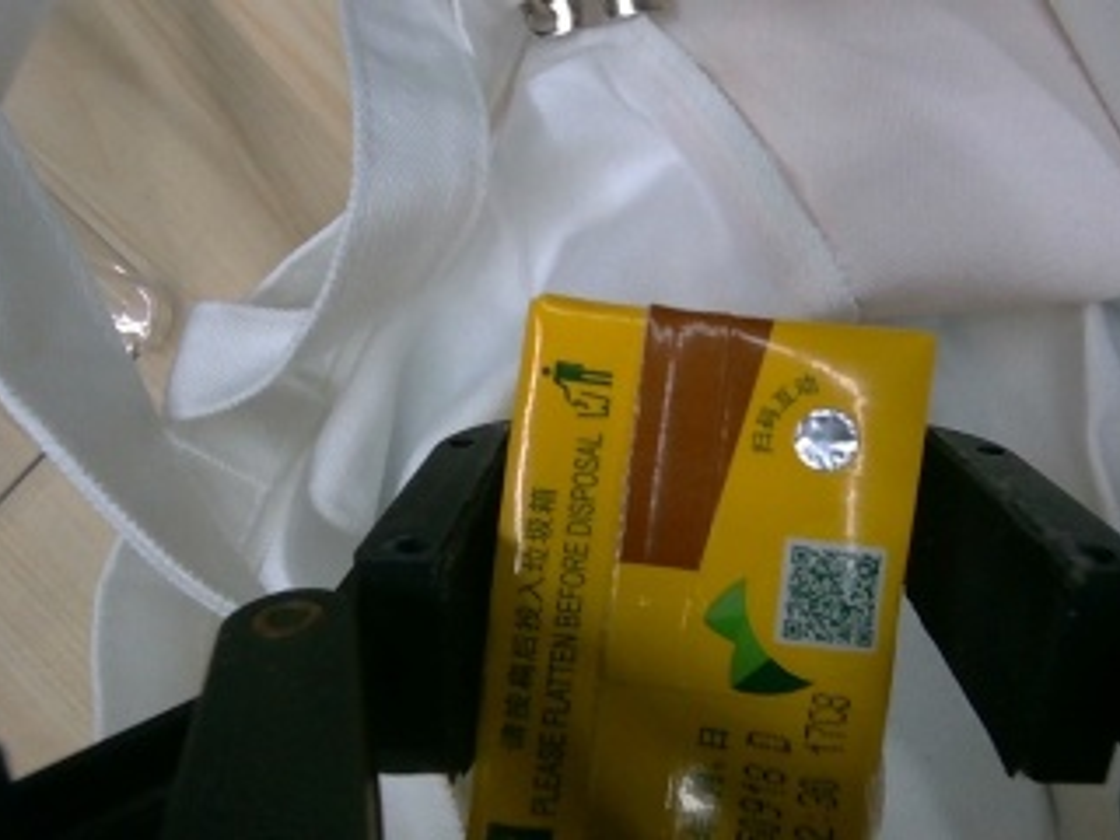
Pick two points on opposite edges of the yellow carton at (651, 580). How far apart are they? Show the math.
Physical size ≈ 3.9 cm
Edge pixels: (499, 564), (896, 606)
Apparent size = √((896 - 499)² + (606 - 564)²) = 399 px
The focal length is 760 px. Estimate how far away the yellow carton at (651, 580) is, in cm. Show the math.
Depth = focal length · physical size / apparent size = 760 · 3.9 / 399 = 7.4 cm
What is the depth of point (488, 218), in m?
0.150
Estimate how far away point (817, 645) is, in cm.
8.0
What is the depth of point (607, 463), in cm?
7.1
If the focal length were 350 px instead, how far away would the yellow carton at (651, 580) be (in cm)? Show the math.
Depth = focal length · physical size / apparent size = 350 · 3.9 / 399 = 3.4 cm
